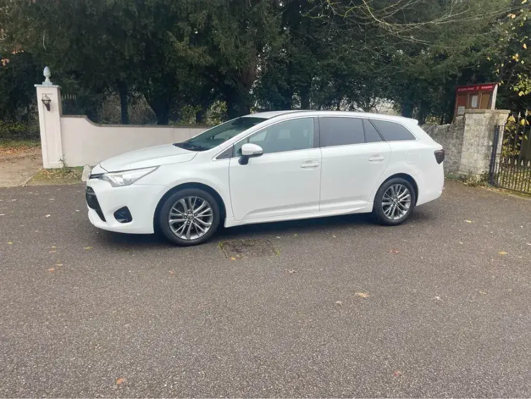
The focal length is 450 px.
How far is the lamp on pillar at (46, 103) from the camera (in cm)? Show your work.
Edge pixels: (42, 96), (50, 109)
Physical size ≈ 37.6 cm
Size in pixels = sqrt((50 - 42)^2 + (109 - 96)^2) = 15 px
Depth = focal length * physical size / size in pixels = 450 * 37.6 / 15 = 1128.0 cm
